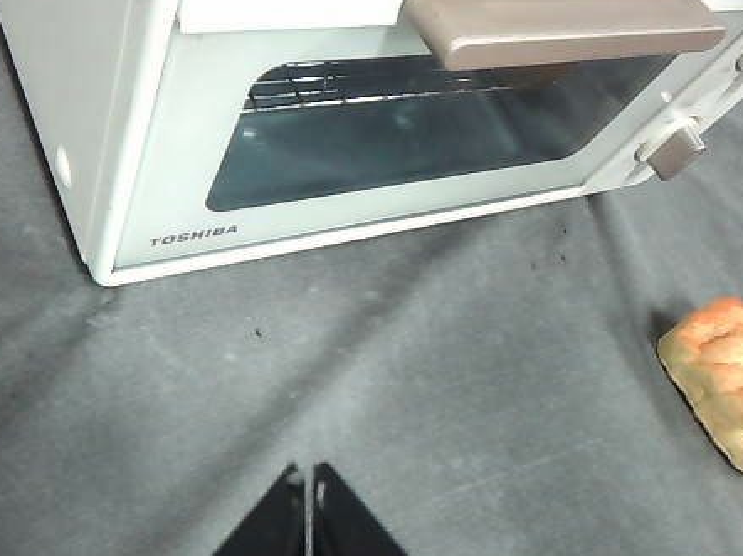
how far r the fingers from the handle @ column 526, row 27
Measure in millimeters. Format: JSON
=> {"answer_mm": 184}
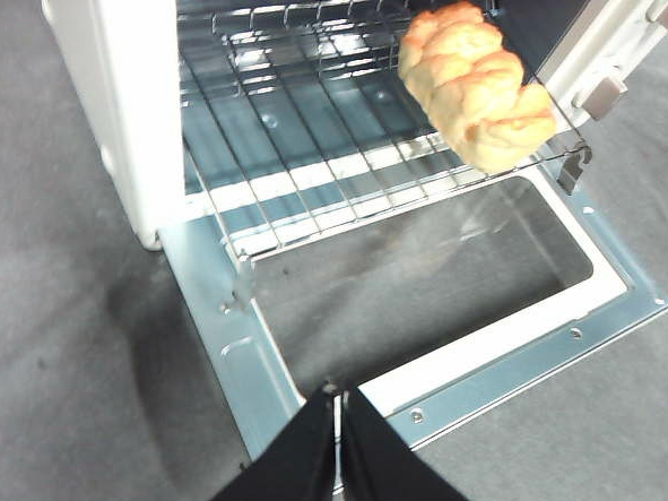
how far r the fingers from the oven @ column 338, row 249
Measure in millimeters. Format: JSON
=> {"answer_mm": 238}
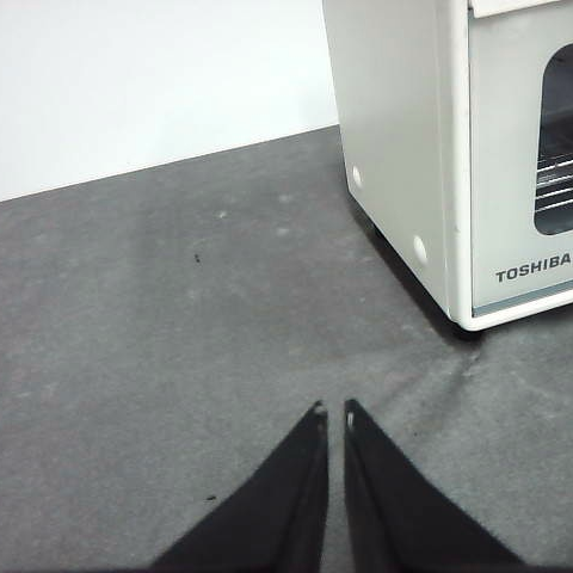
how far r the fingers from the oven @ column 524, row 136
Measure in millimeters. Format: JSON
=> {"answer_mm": 168}
